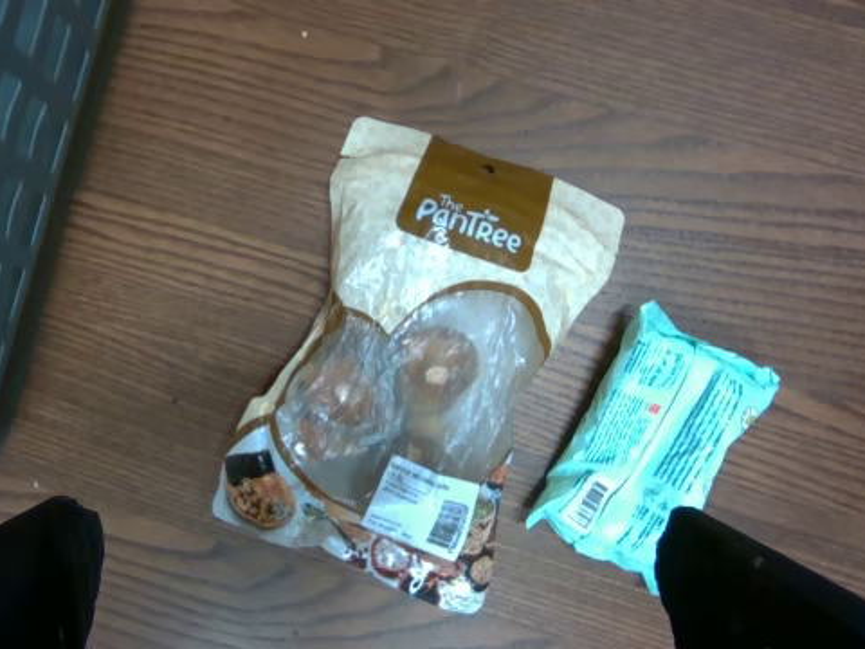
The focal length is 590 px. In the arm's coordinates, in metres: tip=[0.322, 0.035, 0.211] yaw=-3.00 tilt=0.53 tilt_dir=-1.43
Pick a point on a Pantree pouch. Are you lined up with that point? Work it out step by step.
Pantree pouch: pixel (364, 471)
Going straight down, the gripper lands at: (372, 425)
Offset right in the picture: about -0.004 m
Offset up in the picture: about -0.022 m
Picture right, in the arm's axes = (cos(yaw), sin(yaw)) = (cos(-3.00), sin(-3.00)) = (-0.990, -0.141)
Picture up, in the arm's axes = (-sin(yaw), cos(yaw)) = (0.141, -0.990)
Move = offset right * picture right + offset up * picture up = -0.004 * (-0.990, -0.141) + (-0.022) * (0.141, -0.990) = (0.001, 0.022) m
Target = tip + move = (0.322, 0.035) + (0.001, 0.022) = (0.323, 0.057) m
Distance to move = sqrt(0.001^2 + 0.022^2) = 0.022 m
Lined up (within 0.02 m)? 0.022 >= 0.02, so no
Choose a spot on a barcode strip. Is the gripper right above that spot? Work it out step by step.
Barcode strip: pixel (453, 512)
Going straight down, the gripper lands at: (372, 425)
Offset right in the picture: about 0.038 m
Offset up in the picture: about -0.041 m
Picture right, in the arm's axes = (cos(yaw), sin(yaw)) = (cos(-3.00), sin(-3.00)) = (-0.990, -0.141)
Picture up, in the arm's axes = (-sin(yaw), cos(yaw)) = (0.141, -0.990)
Move = offset right * picture right + offset up * picture up = 0.038 * (-0.990, -0.141) + (-0.041) * (0.141, -0.990) = (-0.043, 0.035) m
Target = tip + move = (0.322, 0.035) + (-0.043, 0.035) = (0.279, 0.070) m
Distance to move = sqrt((-0.043)^2 + 0.035^2) = 0.055 m
Lined up (within 0.02 m)? 0.055 >= 0.02, so no
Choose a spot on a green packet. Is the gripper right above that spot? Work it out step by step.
Green packet: pixel (685, 393)
Going straight down, the gripper lands at: (372, 425)
Offset right in the picture: about 0.152 m
Offset up in the picture: about 0.015 m
Picture right, in the arm's axes = (cos(yaw), sin(yaw)) = (cos(-3.00), sin(-3.00)) = (-0.990, -0.141)
Picture up, in the arm's axes = (-sin(yaw), cos(yaw)) = (0.141, -0.990)
Move = offset right * picture right + offset up * picture up = 0.152 * (-0.990, -0.141) + 0.015 * (0.141, -0.990) = (-0.148, -0.036) m
Target = tip + move = (0.322, 0.035) + (-0.148, -0.036) = (0.174, -0.001) m
Distance to move = sqrt((-0.148)^2 + (-0.036)^2) = 0.152 m
Lined up (within 0.02 m)? 0.152 >= 0.02, so no
